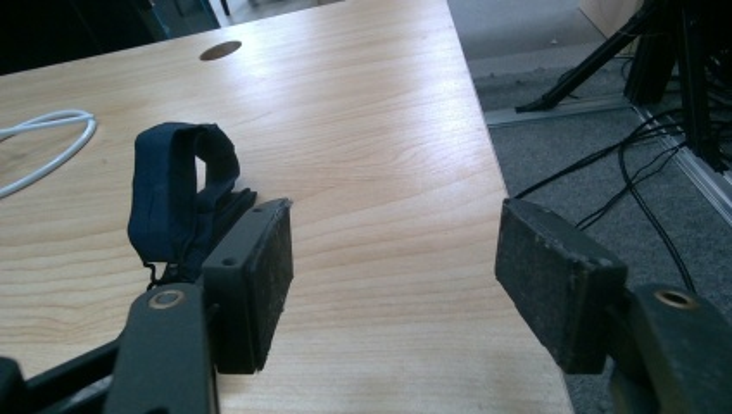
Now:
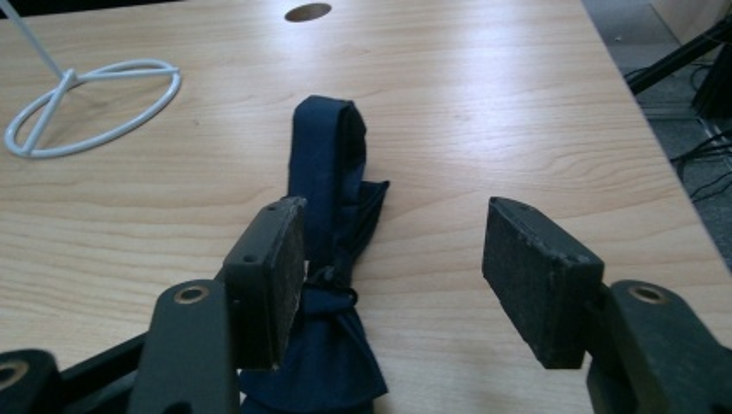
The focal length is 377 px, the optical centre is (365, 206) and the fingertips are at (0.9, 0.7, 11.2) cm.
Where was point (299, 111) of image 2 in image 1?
[141, 137]
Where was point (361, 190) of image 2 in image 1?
[220, 199]
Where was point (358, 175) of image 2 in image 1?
[226, 186]
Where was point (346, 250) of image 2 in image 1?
[203, 251]
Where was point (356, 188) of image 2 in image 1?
[216, 198]
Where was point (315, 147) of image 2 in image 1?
[154, 165]
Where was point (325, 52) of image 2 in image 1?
[229, 84]
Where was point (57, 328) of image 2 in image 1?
out of view
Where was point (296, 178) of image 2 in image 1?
[138, 194]
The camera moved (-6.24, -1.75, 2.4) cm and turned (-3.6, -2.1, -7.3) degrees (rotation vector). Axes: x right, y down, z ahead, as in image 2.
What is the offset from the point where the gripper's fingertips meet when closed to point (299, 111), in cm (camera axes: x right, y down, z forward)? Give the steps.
Match in image 1: (141, 137)
Lens distortion: small
Corrected for the turn = (141, 137) rotated by (3.6, 2.1, 7.3) degrees = (168, 87)
Shift in x = 168 - 299 = -131 px
Pixels from centre = 168 - 365 = -197 px
Depth = (focal length × move right - pixels from centre × move ahead) / shift = (377 × (-6.24) - (-197) × 2.4) / (-131) = (-2352.48 - (-472.8)) / (-131) = -1879.68 / (-131) = 14.3 cm
Right of the camera = (x - centre x) × depth / focal length = (299 - 365) × 14.3 / 377 = -2.5 cm
Down from the camera = (y - centre y) × depth / focal length = (111 - 206) × 14.3 / 377 = -3.6 cm
From the fingertips = (right, down, depth) - fingertips = (-2.5, -3.6, 14.3) - (0.9, 0.7, 11.2) = (-3.4, -4.3, 3.1) cm
If I closed now, would that point be between the fingertips? no
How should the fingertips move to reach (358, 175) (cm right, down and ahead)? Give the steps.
Match in image 1: (226, 186)
Lens distortion: small
Corrected for the turn = (226, 186) rotated by (3.6, 2.1, 7.3) degrees = (246, 146)
Shift in x = 246 - 358 = -112 px
Pixels from centre = 246 - 365 = -119 px
Depth = (focal length × move right - pixels from centre × move ahead) / shift = (377 × (-6.24) - (-119) × 2.4) / (-112) = (-2352.48 - (-285.6)) / (-112) = -2066.88 / (-112) = 18.5 cm
Right of the camera = (x - centre x) × depth / focal length = (358 - 365) × 18.5 / 377 = -0.3 cm
Down from the camera = (y - centre y) × depth / focal length = (175 - 206) × 18.5 / 377 = -1.5 cm
From the fingertips = (right, down, depth) - fingertips = (-0.3, -1.5, 18.5) - (0.9, 0.7, 11.2) = (-1.2, -2.2, 7.3) cm
If I closed now, would that point be between the fingertips? no
